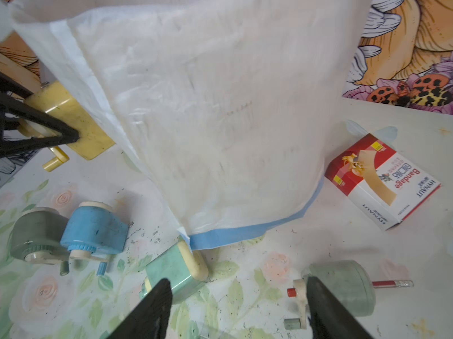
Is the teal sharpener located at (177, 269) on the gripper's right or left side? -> left
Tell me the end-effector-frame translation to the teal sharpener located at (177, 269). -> left: 8.0 cm, then down: 12.2 cm, then forward: 10.7 cm
